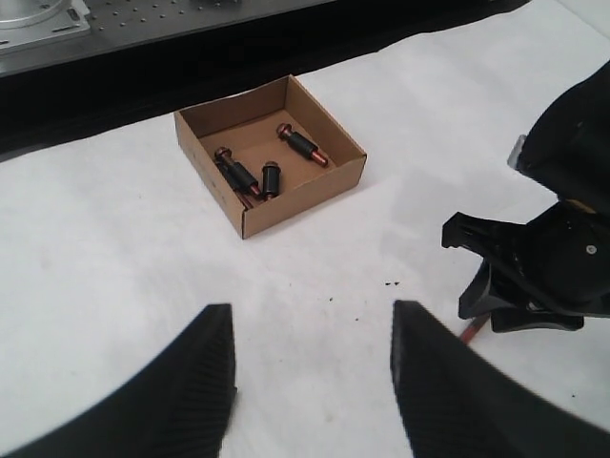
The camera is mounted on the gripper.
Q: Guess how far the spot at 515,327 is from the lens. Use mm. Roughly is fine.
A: 360mm
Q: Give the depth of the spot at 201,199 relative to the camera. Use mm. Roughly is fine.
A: 489mm
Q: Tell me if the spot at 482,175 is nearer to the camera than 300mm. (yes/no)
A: no
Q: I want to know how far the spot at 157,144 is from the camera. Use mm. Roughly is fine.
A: 527mm
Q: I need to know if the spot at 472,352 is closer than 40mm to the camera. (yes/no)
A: no
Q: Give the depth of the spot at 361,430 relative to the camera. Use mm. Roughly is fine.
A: 373mm
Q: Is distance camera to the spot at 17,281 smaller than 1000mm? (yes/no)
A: yes
